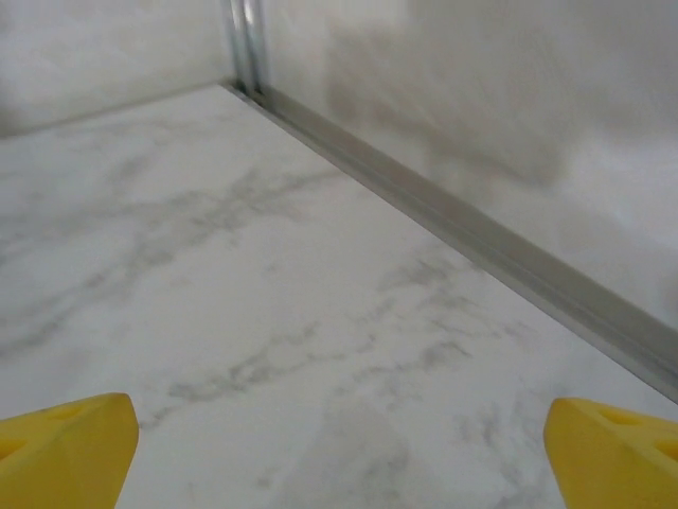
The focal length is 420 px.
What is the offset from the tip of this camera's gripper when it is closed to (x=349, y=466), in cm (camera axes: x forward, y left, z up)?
(7.7, -0.4, -4.9)

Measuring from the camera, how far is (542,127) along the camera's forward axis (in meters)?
0.256

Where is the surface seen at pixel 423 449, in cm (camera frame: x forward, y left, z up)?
(17.5, -3.6, -8.1)

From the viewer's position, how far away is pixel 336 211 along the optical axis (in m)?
0.296

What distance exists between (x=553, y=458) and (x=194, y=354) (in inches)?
6.64

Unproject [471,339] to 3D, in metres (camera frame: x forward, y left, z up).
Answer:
(0.216, -0.069, -0.042)

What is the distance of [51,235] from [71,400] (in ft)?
0.449

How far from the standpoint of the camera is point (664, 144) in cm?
20.8

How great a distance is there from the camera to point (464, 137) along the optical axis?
30.8cm

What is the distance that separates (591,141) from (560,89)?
35 millimetres

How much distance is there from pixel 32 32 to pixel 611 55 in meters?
0.462

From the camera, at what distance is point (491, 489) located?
0.537 feet

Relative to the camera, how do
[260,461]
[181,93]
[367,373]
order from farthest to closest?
[181,93] > [367,373] > [260,461]

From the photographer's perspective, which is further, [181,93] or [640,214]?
[181,93]

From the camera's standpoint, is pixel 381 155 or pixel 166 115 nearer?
pixel 381 155

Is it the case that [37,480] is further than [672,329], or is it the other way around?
[672,329]

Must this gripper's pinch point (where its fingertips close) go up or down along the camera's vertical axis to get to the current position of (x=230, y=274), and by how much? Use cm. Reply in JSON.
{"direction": "up", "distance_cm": 2.6}

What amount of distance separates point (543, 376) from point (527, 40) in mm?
189

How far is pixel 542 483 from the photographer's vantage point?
0.542 feet

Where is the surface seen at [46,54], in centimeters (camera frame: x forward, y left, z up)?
(39.1, 27.7, 19.2)

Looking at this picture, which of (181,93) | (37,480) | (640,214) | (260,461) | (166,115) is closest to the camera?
(37,480)

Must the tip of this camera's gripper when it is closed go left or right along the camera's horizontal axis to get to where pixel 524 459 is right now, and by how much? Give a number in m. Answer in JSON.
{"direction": "right", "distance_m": 0.077}

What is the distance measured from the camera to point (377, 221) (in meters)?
0.289

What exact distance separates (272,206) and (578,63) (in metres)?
0.206

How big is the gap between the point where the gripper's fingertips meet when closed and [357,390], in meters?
0.106

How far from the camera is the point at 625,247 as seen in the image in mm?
246

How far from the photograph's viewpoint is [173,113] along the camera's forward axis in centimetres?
41.4
